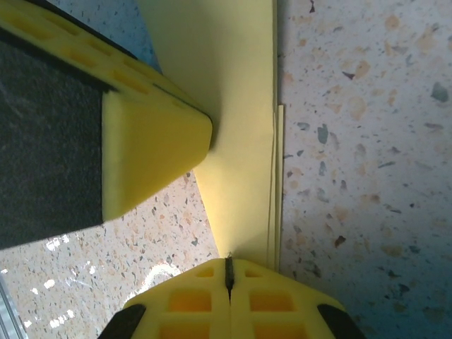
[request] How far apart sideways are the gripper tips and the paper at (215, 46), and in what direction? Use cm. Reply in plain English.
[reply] It comes to 0.5cm to the left.
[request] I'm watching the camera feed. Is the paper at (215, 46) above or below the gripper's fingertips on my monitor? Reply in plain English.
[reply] The paper at (215, 46) appears above the gripper's fingertips in the picture.
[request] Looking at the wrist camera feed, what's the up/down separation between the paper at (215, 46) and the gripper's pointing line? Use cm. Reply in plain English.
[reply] Looks like 6.9cm up.
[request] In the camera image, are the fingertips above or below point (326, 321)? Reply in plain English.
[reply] The fingertips appear above point (326, 321) in the camera image.
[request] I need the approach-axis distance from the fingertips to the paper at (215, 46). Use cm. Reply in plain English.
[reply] About 2.9cm.
